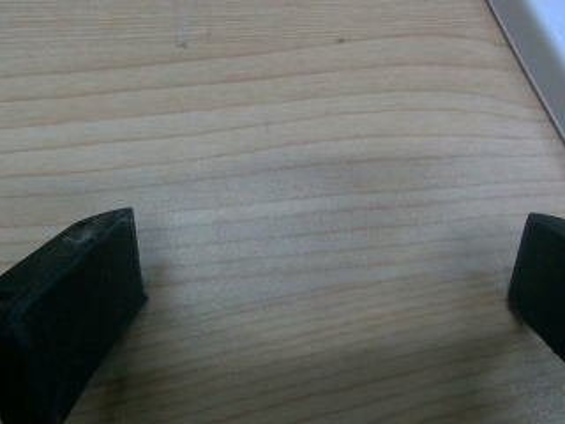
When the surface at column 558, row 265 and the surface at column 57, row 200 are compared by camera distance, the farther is the surface at column 57, row 200.
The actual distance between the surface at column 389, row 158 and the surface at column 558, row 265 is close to 2 inches.
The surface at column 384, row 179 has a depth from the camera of 4 inches.
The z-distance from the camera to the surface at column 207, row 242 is 4 inches.
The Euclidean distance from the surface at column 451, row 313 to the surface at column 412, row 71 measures 3 inches.
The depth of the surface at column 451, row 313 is 4 inches.
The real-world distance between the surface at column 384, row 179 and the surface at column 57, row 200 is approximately 4 inches.
